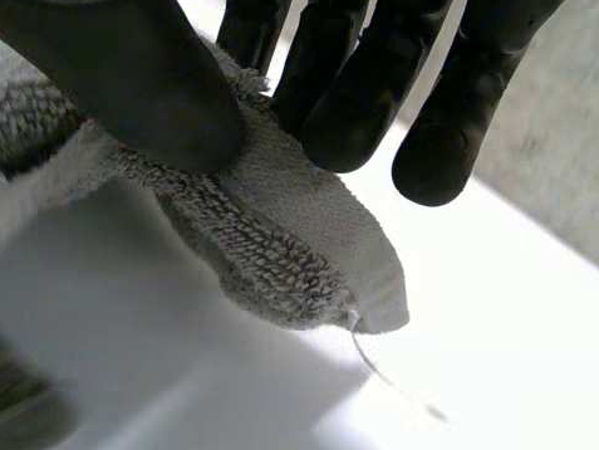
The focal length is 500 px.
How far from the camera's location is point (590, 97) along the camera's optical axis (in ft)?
1.92

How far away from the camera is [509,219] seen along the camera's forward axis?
61.5cm

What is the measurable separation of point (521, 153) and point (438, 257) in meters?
0.26

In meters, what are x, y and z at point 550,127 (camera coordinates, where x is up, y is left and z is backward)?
(0.120, -0.308, -0.616)

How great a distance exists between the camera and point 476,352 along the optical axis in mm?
383

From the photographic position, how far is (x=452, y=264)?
0.47 meters

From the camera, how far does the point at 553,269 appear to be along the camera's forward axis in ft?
1.84

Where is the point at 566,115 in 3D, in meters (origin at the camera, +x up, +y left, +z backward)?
(0.133, -0.322, -0.604)

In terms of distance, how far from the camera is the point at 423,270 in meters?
0.44

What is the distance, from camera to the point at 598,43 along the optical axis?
56.9 centimetres

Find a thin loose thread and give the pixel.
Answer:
[389,382]

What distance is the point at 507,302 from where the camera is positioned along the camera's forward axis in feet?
1.51
